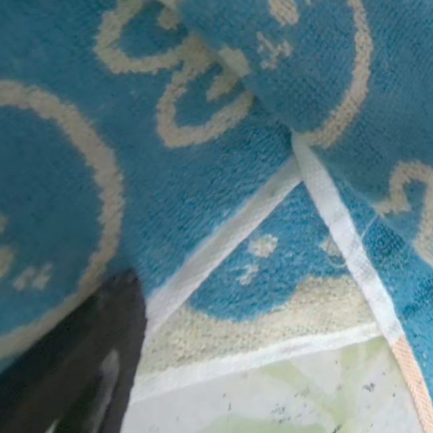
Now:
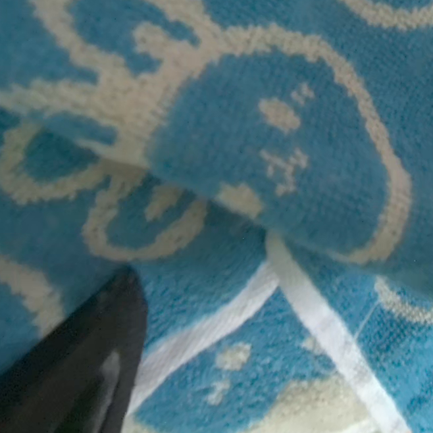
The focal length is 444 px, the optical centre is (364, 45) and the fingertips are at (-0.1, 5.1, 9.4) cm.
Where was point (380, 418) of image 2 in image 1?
[380, 316]
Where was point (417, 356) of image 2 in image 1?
[413, 263]
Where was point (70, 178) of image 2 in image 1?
[155, 57]
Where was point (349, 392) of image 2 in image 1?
[356, 291]
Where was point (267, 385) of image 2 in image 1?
[289, 275]
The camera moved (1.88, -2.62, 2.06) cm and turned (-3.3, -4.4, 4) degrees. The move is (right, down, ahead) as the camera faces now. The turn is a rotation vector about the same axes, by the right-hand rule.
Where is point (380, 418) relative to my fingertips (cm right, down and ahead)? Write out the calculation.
Match in image 1: (380, 316)
Lens distortion: small
With the camera's turn undone = (380, 316) rotated by (3.3, 4.4, -4) degrees = (431, 281)
Shift in y = 281 - 418 = -137 px
Pixels from centre = 281 - 45 = 236 px
Depth = (focal length * move down - pixels from centre * move ahead) / shift = (444 * (-2.62) - 236 * 2.06) / (-137) = (-1163.28 - 486.16) / (-137) = -1649.44 / (-137) = 12.0 cm
Right of the camera ≈ 0.4 cm
Down from the camera ≈ 9.5 cm
Offset = (right, down, depth) - fingertips = (0.4, 9.5, 12.0) - (-0.1, 5.1, 9.4) = (0.5, 4.4, 2.6) cm
If I closed now, would that point be between the fingertips? no
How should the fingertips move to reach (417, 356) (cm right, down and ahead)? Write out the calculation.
Match in image 1: (413, 263)
Lens distortion: small
With the camera's turn undone = (413, 263) rotated by (3.3, 4.4, -4) degrees = (460, 230)
Shift in y = 230 - 356 = -126 px
Pixels from centre = 230 - 45 = 185 px
Depth = (focal length * move down - pixels from centre * move ahead) / shift = (444 * (-2.62) - 185 * 2.06) / (-126) = (-1163.28 - 381.1) / (-126) = -1544.38 / (-126) = 12.3 cm
Right of the camera ≈ 1.5 cm
Down from the camera ≈ 8.1 cm
Offset = (right, down, depth) - fingertips = (1.5, 8.1, 12.3) - (-0.1, 5.1, 9.4) = (1.6, 3.0, 2.9) cm
If I closed now, would that point be between the fingertips? no
